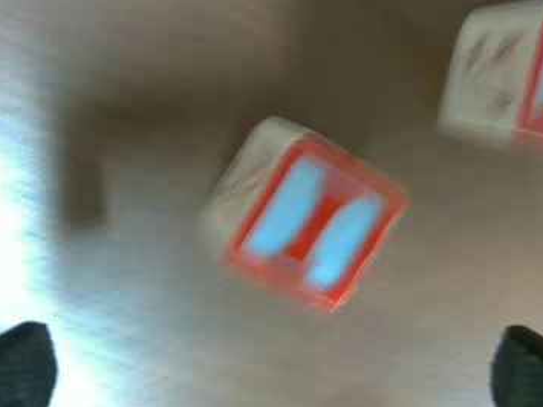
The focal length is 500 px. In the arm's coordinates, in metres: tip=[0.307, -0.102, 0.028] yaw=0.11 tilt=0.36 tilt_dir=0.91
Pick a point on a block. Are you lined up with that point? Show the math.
Block: pixel (302, 211)
Spot straight below the gripper: (228, 272)
Gap right in the image ≈ 0.011 m
Gap up in the image ≈ 0.025 m
Image right, in the arm's axes = (cos(yaw), sin(yaw)) = (cos(0.11), sin(0.11)) = (0.994, 0.110)
Image up, in the arm's axes = (-sin(yaw), cos(yaw)) = (-0.110, 0.994)
Move = gap right × image right + gap up × image up = 0.011 × (0.994, 0.110) + 0.025 × (-0.110, 0.994) = (0.008, 0.026) m
New position = tip + move = (0.307, -0.102) + (0.008, 0.026) = (0.315, -0.076) m
Length of the move = √(0.008² + 0.026²) = 0.027 m
Lined up (within 0.02 m)? 0.027 ≥ 0.02, so no
